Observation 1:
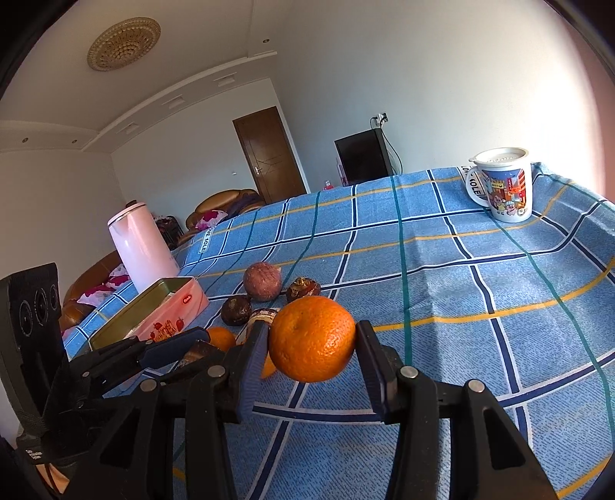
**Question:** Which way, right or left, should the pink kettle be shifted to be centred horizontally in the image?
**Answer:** right

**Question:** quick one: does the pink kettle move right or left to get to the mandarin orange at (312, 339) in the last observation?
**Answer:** right

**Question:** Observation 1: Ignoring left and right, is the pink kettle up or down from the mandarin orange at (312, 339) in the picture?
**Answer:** up

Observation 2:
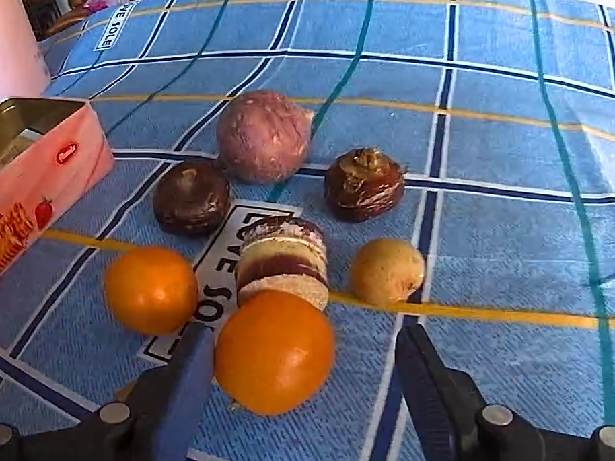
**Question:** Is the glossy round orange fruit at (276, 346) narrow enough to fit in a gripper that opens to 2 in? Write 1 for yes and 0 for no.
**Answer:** 1

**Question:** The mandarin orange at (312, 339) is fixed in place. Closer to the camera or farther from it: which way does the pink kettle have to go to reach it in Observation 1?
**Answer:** closer

